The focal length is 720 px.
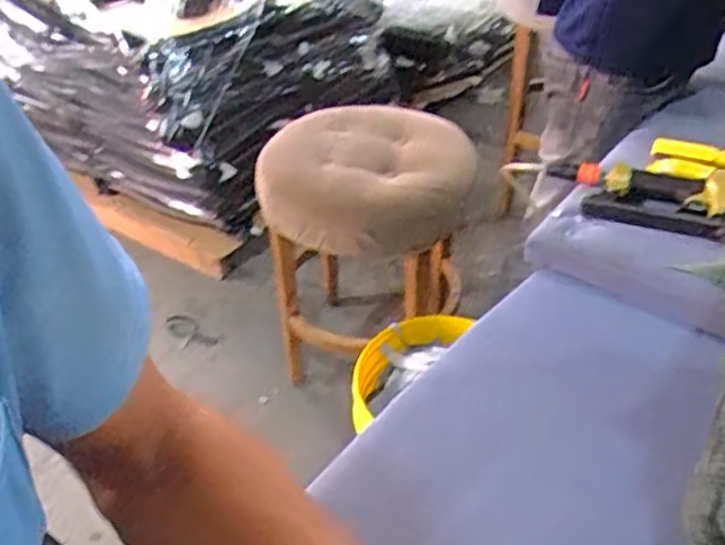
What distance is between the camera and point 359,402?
1286 millimetres

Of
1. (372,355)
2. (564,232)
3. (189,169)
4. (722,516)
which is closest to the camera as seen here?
(722,516)

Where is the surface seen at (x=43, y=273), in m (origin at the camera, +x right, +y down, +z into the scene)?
(-0.119, 0.000, 0.267)

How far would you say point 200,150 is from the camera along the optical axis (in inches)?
78.99

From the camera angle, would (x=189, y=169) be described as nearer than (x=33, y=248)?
No

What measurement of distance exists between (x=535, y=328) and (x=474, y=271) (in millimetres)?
1402

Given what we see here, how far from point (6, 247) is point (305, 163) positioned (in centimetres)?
122.2

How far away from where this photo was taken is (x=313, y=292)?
6.894 ft

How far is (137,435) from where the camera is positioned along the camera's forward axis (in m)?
0.362

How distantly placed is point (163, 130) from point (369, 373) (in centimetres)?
97.8

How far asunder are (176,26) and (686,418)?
70.59 inches

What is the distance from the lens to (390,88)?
105.70 inches

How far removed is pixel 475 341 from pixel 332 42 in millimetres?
1717

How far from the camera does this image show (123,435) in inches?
14.30

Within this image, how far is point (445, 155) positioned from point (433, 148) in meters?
0.031

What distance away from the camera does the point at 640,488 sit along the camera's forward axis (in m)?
0.691

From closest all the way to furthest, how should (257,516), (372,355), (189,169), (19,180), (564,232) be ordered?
(19,180) → (257,516) → (564,232) → (372,355) → (189,169)

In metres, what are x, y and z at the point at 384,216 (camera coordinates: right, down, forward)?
(0.041, -0.103, 1.325)

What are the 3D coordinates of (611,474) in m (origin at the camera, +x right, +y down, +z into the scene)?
(0.247, 0.200, 0.712)

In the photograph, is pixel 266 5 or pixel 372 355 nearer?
pixel 372 355

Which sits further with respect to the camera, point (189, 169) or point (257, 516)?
point (189, 169)

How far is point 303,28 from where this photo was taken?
2203mm

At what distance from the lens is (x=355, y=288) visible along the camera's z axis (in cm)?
206.6
